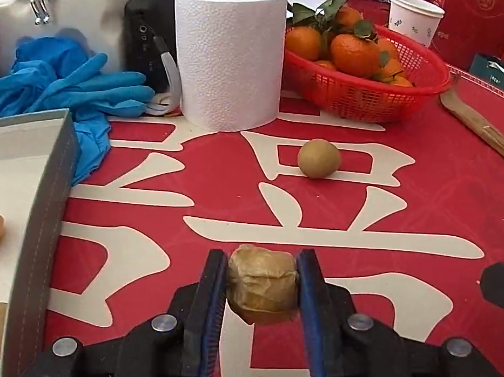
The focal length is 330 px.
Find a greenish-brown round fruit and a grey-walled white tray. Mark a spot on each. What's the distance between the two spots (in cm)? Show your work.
Greenish-brown round fruit: pixel (318, 158), depth ≈ 20.0 cm
Grey-walled white tray: pixel (47, 197), depth ≈ 14.9 cm
Difference in the image plane ≈ 14.9 cm
Depth difference = 20.0 − 14.9 = 5.1 cm
Total distance = √(difference in the image plane² + depth difference²) = √(14.9² + 5.1²) = 15.7 cm
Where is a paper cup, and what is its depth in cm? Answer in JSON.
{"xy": [415, 16], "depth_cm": 32.5}
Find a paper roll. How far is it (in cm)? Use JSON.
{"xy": [231, 54], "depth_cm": 20.5}
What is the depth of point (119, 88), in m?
0.239
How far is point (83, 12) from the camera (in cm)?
21.9
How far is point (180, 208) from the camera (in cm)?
18.9
